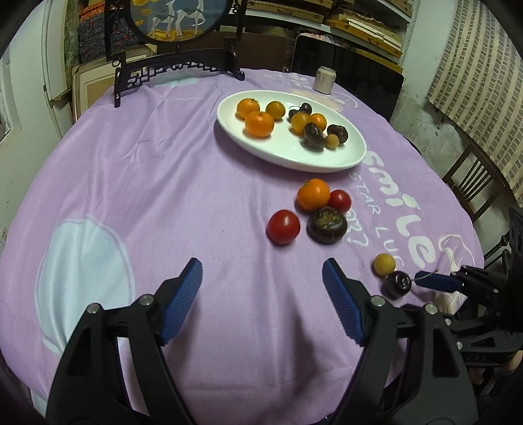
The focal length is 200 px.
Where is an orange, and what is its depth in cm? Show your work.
Position in the image: (313, 196)
Endpoints: (306, 181), (319, 208)
Span in the image = sqrt((319 - 306)^2 + (208 - 181)^2) = 30 px
True span ≈ 3.3 cm
Distance = focal length * true span / span in the image = 200 * 3.3 / 30 = 22.0 cm
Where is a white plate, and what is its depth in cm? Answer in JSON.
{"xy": [282, 148], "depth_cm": 28.8}
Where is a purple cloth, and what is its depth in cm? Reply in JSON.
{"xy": [146, 180], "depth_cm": 21.2}
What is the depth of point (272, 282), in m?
0.165
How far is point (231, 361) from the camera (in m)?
0.114
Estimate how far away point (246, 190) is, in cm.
23.2
